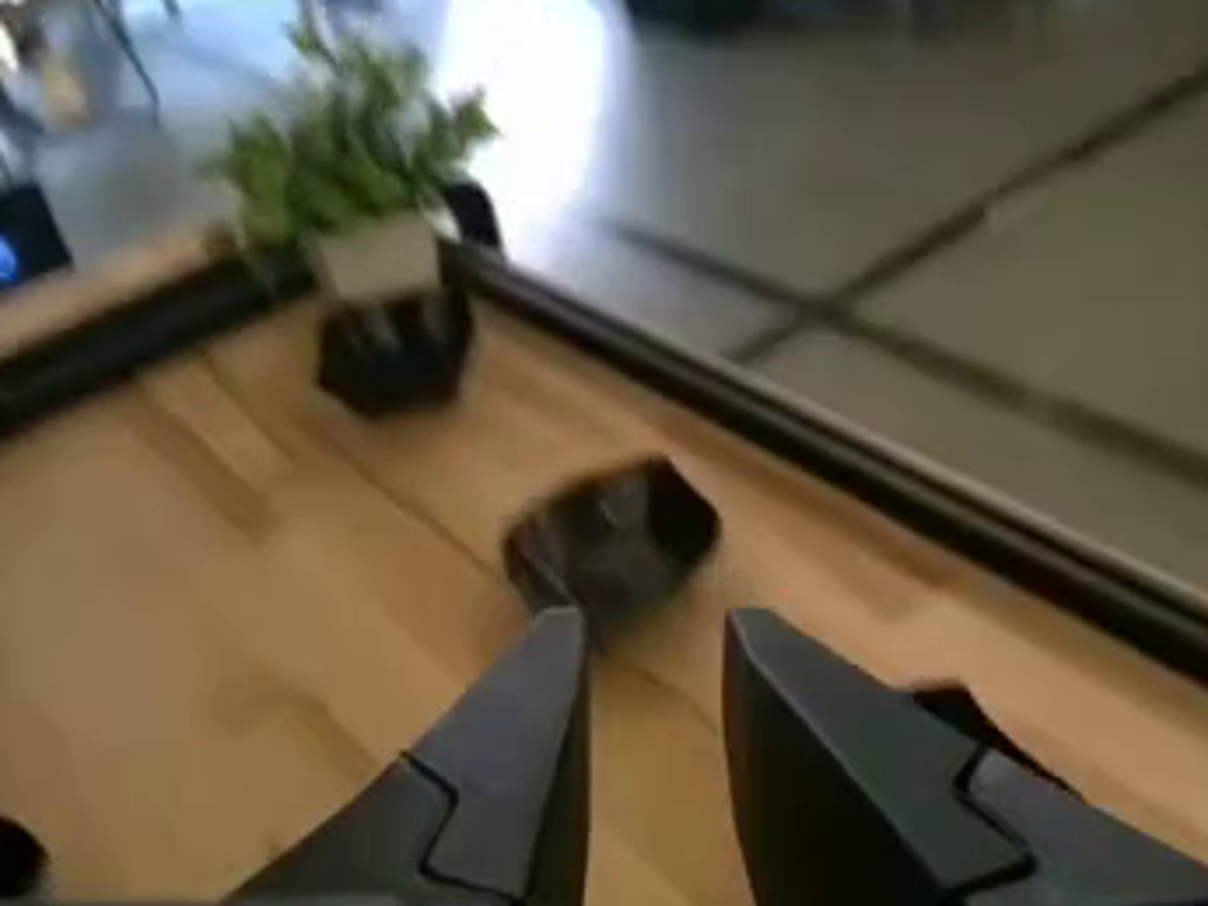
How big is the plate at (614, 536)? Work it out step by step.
Real size ≈ 8.5 cm
Edges: (530, 607), (688, 480)
Size in pixels = √((688 − 530)² + (607 − 480)²) = 203 px
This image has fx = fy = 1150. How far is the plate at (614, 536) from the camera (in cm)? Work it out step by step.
Distance from the camera = focal length × real size / size in pixels = 1150 × 8.5 / 203 = 48.2 cm
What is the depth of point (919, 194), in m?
2.57
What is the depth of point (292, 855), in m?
0.06
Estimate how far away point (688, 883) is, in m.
0.37
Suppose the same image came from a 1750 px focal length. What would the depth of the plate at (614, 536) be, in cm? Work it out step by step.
Distance from the camera = focal length × real size / size in pixels = 1750 × 8.5 / 203 = 73.3 cm
